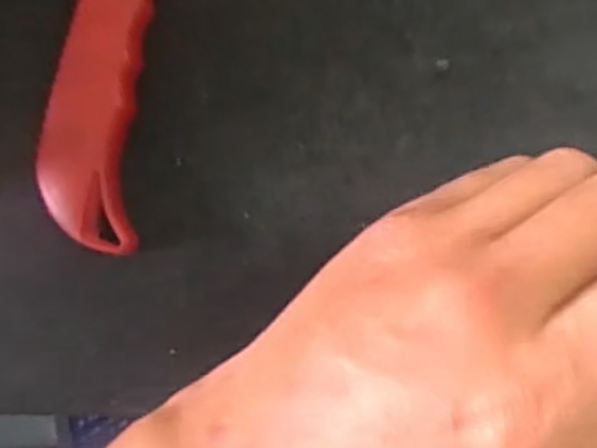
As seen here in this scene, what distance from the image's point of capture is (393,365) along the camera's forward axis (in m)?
0.171

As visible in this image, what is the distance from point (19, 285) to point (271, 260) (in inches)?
4.05

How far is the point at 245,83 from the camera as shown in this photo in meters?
0.287

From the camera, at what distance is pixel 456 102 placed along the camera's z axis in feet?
0.894

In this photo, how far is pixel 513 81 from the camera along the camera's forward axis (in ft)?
0.877

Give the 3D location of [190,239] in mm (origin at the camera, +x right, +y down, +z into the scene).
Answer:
(-43, 6, 292)

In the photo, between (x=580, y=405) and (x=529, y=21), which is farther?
(x=529, y=21)

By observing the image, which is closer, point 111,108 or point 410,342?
point 410,342

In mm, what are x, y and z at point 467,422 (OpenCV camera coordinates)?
(37, 43, 159)

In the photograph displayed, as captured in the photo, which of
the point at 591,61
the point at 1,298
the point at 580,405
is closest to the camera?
the point at 580,405

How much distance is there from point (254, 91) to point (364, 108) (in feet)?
0.144

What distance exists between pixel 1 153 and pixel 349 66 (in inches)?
5.85

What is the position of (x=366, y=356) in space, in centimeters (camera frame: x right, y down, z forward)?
(1.7, 3.2, 17.7)

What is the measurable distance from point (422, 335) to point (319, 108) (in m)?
0.137

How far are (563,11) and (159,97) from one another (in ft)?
0.514

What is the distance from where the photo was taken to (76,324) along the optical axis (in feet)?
0.971

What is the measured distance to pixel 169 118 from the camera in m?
0.290

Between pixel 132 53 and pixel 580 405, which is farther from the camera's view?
pixel 132 53

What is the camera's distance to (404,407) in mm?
168

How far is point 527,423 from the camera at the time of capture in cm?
15.3

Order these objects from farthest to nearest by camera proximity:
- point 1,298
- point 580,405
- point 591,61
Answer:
1. point 1,298
2. point 591,61
3. point 580,405

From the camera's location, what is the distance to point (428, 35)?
273 millimetres

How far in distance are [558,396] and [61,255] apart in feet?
0.697
